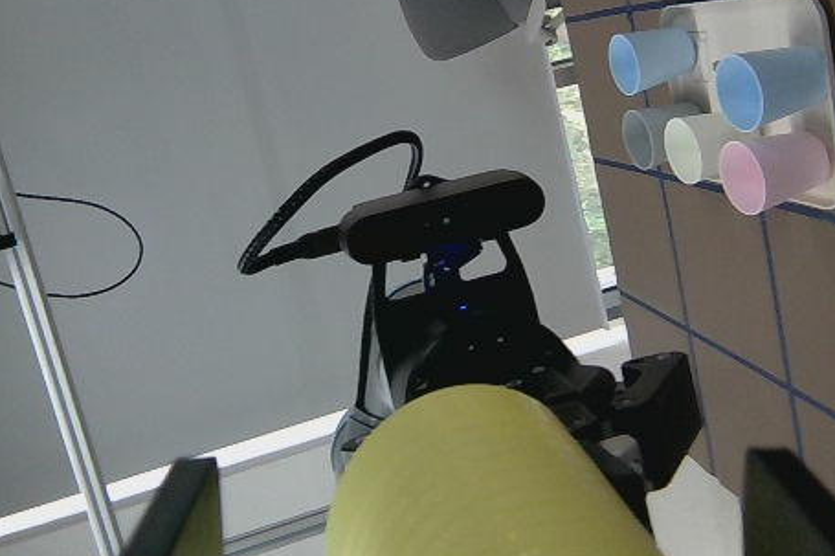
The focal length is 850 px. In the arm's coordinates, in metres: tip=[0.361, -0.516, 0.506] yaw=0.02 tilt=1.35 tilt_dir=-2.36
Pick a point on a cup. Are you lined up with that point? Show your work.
Cup: at (481, 494)
Spot straight below the gripper: right of the image
Error right in the image: about -0.008 m
Error up in the image: about -0.032 m
Image right, in the arm's axes = (cos(yaw), sin(yaw)) = (cos(0.02), sin(0.02)) = (1.000, 0.020)
Image up, in the arm's axes = (-sin(yaw), cos(yaw)) = (-0.020, 1.000)
Move = error right * image right + error up * image up = -0.008 * (1.000, 0.020) + (-0.032) * (-0.020, 1.000) = (-0.007, -0.032) m
Goal = tip + move = (0.361, -0.516) + (-0.007, -0.032) = (0.354, -0.548) m
Length of the move = sqrt((-0.007)^2 + (-0.032)^2) = 0.033 m
Lined up (within 0.02 m)? 0.033 >= 0.02, so no
